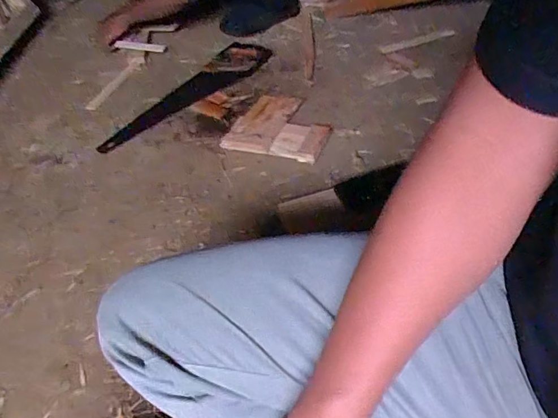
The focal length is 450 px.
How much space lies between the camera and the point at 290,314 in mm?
383

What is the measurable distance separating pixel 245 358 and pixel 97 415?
0.355m

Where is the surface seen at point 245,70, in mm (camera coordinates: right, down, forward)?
(-90, -369, 1199)

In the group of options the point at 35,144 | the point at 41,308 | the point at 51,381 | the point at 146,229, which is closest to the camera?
the point at 51,381

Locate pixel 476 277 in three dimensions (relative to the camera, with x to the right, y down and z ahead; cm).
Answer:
(13.0, 4.5, 29.6)

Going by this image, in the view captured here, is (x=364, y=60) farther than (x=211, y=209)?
Yes

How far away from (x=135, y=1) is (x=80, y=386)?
0.939 metres

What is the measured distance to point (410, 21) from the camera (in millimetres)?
1275

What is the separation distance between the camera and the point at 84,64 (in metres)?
1.402

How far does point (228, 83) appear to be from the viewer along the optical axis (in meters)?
1.161

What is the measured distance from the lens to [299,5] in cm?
133.6

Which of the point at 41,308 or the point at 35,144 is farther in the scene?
the point at 35,144

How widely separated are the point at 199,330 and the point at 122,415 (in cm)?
31.8

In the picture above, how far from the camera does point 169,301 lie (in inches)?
15.68

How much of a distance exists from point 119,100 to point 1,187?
0.487 metres

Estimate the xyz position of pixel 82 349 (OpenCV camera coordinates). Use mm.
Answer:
(-292, 210, 672)

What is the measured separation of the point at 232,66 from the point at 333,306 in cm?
95.1

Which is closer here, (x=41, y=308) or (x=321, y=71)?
(x=41, y=308)

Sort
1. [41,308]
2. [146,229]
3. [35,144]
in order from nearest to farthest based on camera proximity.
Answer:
[41,308], [146,229], [35,144]

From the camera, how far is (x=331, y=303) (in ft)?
1.251

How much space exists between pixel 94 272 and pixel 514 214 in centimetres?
67.1

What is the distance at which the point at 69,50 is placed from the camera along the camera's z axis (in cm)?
135.2

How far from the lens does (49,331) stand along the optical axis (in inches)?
27.42
